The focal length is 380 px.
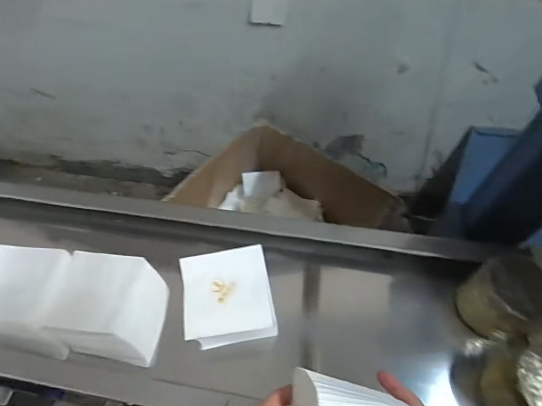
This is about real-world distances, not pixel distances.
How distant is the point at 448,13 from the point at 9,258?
1.13 metres

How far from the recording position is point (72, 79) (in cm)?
148.6

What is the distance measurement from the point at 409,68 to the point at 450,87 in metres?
0.19

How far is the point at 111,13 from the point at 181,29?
0.831 ft

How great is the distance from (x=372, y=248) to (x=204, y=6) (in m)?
1.01

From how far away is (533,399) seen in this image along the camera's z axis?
1.502 feet

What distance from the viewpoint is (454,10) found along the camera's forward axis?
3.282 feet

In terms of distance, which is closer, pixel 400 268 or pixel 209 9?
pixel 400 268

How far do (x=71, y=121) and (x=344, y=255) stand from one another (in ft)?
4.78

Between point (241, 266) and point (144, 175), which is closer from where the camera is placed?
point (241, 266)

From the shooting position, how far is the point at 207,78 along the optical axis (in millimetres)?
1418

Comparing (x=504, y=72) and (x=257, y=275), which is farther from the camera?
(x=504, y=72)

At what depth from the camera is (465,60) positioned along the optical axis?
119.1cm

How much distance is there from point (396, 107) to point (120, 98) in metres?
1.09

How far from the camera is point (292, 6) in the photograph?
1176 millimetres

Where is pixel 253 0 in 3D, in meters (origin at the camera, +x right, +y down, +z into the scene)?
(-0.053, -0.578, 1.070)

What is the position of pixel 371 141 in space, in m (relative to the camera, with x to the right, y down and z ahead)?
(0.375, -0.233, 1.457)

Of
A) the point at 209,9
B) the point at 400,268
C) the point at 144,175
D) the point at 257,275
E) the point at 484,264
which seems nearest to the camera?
the point at 257,275

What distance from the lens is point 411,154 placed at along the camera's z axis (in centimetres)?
138.8

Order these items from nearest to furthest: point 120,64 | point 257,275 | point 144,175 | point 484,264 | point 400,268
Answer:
point 257,275
point 484,264
point 400,268
point 120,64
point 144,175

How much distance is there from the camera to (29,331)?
1.612 feet

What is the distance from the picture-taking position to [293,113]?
1510mm

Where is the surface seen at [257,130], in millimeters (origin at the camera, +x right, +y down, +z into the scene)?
(-39, -199, 1028)
